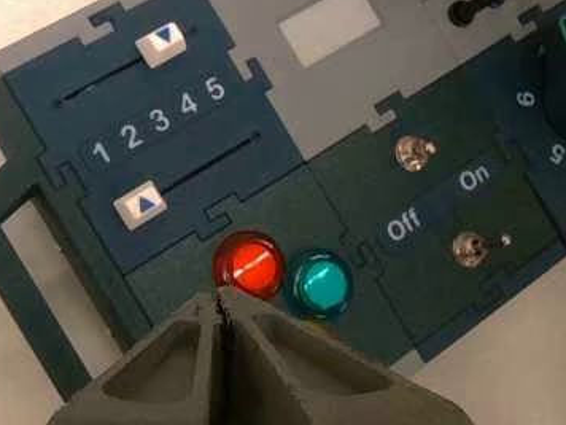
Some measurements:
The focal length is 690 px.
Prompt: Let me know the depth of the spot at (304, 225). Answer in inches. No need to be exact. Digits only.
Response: 12

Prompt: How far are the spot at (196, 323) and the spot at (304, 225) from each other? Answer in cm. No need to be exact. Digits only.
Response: 20

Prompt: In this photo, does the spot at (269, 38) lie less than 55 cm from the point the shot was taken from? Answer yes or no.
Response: Yes

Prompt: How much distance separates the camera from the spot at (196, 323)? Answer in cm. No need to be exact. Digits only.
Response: 11

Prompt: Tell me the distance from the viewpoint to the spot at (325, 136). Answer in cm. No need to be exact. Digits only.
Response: 33

